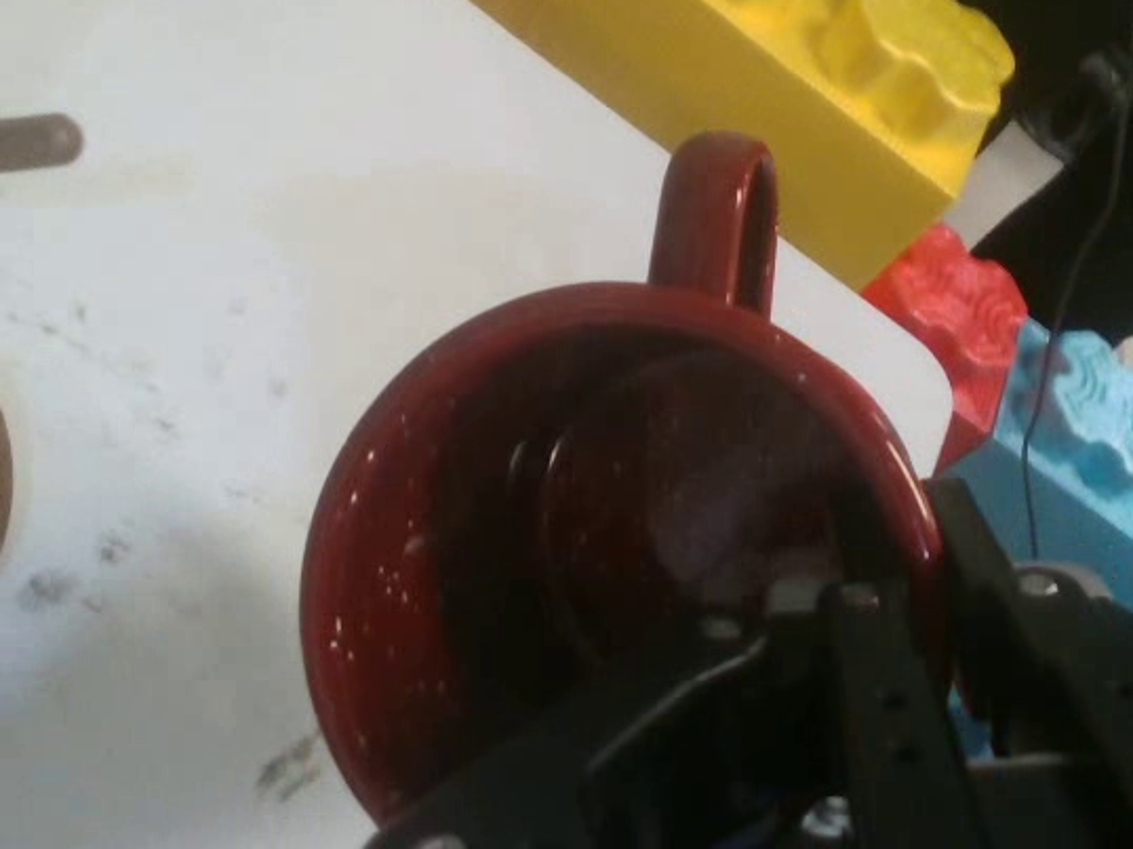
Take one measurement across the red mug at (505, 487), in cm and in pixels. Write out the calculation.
Physical span ≈ 7.9 cm
Opposite edges: (309, 542), (861, 390)
Span in pixels = √((861 − 309)² + (542 − 390)²) = 573 px
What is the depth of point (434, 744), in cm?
19.0
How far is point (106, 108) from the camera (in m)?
0.436
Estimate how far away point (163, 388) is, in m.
0.393
